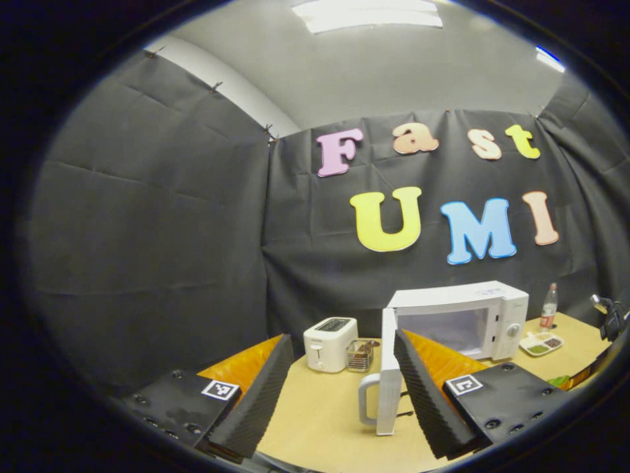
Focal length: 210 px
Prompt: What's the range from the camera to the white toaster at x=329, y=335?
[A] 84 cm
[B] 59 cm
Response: B

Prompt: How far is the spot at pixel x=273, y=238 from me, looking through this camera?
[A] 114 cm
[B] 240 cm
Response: A

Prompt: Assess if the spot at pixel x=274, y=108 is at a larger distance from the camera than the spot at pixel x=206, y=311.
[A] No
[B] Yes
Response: B

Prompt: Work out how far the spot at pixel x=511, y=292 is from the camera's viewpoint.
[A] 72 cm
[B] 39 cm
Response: B

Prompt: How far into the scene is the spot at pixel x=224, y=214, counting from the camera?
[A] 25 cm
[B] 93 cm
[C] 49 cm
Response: B

